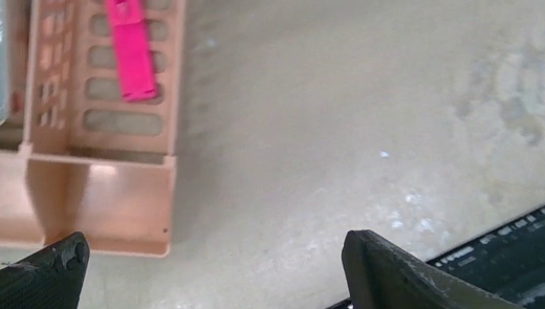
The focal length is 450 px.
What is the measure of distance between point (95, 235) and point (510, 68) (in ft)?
1.201

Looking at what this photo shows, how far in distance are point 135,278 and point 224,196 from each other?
0.302ft

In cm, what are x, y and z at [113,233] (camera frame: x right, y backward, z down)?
(-11.9, -32.9, 5.9)

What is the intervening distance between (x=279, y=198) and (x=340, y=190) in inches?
1.98

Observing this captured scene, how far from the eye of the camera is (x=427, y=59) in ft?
1.248

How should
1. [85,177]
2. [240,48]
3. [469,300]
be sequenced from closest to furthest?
[469,300]
[85,177]
[240,48]

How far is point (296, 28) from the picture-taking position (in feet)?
1.181

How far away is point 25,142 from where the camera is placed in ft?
0.785

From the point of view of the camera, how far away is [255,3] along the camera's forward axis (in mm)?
354

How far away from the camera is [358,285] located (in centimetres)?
14.6

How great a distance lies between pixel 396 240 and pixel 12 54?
313 mm

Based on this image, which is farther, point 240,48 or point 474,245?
point 474,245

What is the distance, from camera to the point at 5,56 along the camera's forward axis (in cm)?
26.6

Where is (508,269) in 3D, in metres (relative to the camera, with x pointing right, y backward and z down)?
(0.200, -0.389, 0.098)

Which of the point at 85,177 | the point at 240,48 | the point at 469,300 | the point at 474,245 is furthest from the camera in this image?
the point at 474,245

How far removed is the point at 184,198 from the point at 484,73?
27.0 cm

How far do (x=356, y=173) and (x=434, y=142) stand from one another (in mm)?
72

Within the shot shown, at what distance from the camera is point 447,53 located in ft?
1.259

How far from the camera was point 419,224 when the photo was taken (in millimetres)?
379

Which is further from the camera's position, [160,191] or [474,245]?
[474,245]

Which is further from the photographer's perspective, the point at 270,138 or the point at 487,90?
the point at 487,90

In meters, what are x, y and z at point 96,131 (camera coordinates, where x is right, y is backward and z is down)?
(-0.132, -0.329, -0.017)

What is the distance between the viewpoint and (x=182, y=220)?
34.3 centimetres
